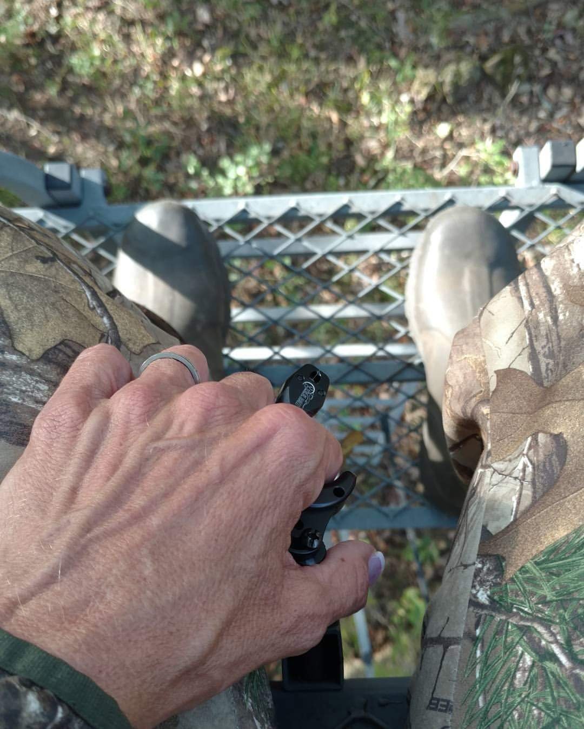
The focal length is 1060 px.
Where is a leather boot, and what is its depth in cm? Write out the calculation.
Pixel: (446, 310)
Edges: (431, 500), (464, 207)
Size in pixels = √((464 - 431)² + (500 - 207)²) = 295 px
Actual size ≈ 28.0 cm
Distance = focal length · actual size / size in pixels = 1060 · 28.0 / 295 = 100.6 cm
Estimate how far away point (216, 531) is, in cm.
52.8
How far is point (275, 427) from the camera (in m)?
0.558
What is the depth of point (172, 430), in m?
0.562
